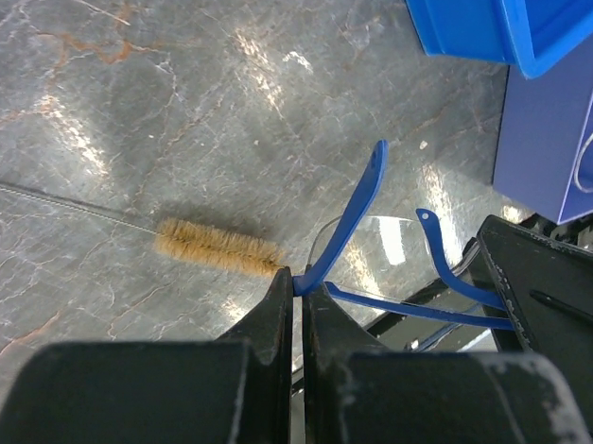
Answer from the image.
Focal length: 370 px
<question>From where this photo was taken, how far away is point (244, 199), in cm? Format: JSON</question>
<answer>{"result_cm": 25}</answer>
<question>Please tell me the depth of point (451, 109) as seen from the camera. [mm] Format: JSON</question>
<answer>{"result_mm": 285}</answer>
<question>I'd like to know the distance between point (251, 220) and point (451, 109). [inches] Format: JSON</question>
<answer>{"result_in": 7}</answer>
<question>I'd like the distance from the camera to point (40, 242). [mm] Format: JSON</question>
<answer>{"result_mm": 216}</answer>
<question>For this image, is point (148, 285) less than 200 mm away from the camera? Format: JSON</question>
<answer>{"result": false}</answer>
